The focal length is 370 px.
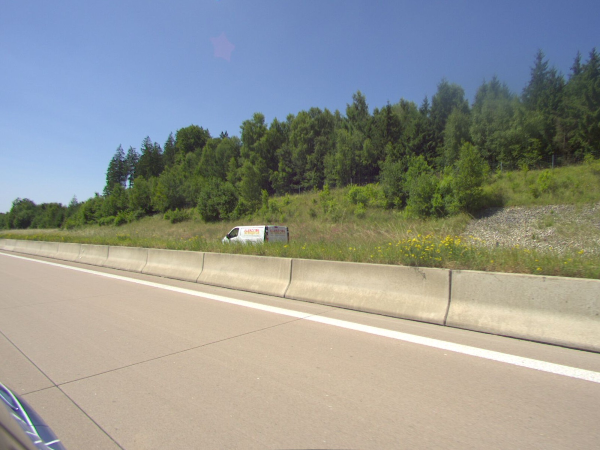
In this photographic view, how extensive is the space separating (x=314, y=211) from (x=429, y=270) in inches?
1576

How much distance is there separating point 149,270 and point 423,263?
9.34 m

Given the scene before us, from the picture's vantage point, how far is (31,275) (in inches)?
513

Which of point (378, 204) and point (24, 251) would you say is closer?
point (24, 251)

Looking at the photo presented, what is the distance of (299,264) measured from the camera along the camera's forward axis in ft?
25.9

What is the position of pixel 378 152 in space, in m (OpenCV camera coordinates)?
(12.09, -10.85, 57.06)

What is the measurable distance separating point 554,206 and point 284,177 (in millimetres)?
43143

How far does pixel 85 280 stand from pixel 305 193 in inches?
2060

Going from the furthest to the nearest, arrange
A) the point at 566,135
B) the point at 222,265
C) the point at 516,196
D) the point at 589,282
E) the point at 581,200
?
the point at 566,135
the point at 516,196
the point at 581,200
the point at 222,265
the point at 589,282

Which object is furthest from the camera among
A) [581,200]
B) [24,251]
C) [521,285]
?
[581,200]

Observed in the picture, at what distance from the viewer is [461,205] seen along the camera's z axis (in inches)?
1296

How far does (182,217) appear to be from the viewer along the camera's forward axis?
68.5m

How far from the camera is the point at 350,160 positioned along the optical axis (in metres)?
56.6

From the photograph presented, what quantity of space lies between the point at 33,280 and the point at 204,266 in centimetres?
568

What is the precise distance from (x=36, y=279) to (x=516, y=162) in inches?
1780

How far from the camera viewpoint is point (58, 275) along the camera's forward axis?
12791 millimetres

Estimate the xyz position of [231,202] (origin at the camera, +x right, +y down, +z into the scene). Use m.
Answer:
(-11.27, -3.58, 62.15)

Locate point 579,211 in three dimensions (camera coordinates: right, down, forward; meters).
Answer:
(21.34, -0.98, 27.50)

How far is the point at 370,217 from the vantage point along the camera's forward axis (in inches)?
1528

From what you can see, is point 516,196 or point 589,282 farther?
point 516,196

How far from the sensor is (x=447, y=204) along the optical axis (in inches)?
1351

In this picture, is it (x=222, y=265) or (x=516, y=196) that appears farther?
(x=516, y=196)

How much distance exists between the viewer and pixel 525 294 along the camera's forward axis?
489 cm
